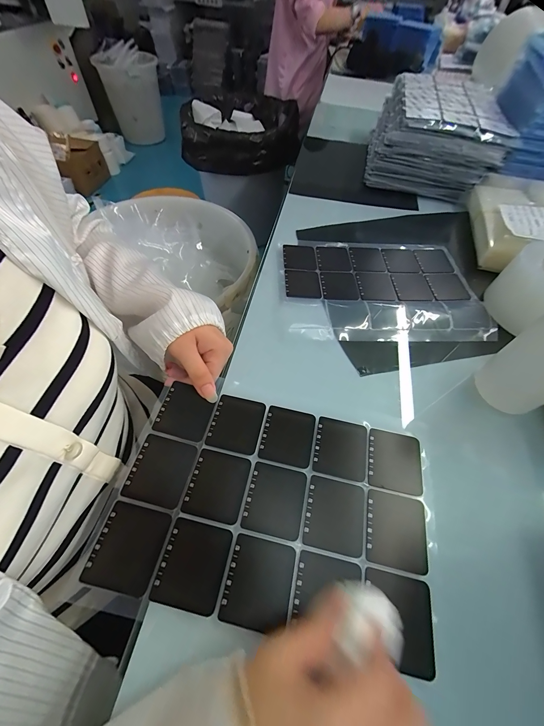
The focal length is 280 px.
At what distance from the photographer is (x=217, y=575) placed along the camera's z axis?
220 mm

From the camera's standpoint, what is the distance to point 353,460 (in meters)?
0.272

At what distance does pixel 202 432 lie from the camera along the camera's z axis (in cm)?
28.0

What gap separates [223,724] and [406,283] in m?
0.459

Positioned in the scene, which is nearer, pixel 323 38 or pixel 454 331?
pixel 454 331

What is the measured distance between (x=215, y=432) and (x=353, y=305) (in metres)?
0.240

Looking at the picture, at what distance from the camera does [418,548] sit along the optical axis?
0.237 meters

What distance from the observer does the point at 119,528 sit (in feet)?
0.749

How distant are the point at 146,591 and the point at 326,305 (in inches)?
13.35

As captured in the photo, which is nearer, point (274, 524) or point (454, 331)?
point (274, 524)

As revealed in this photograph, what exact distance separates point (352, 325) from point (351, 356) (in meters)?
0.041

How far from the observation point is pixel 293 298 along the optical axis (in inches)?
14.81

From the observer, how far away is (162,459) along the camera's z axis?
0.261 m

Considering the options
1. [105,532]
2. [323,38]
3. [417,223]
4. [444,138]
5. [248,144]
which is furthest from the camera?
[323,38]

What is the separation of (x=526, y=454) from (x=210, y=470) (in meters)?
0.368

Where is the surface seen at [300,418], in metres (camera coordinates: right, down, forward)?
(0.029, 0.058, 0.294)

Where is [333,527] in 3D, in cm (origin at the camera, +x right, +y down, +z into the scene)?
(5.3, 14.0, 24.2)

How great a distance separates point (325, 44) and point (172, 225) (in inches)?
56.23

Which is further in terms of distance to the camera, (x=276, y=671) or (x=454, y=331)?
(x=454, y=331)

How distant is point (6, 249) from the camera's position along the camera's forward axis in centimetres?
18.3

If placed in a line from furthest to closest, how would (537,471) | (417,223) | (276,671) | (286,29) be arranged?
(286,29) → (417,223) → (537,471) → (276,671)

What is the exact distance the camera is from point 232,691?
147mm

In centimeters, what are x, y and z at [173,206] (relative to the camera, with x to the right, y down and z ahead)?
(-28.9, -46.2, 83.4)
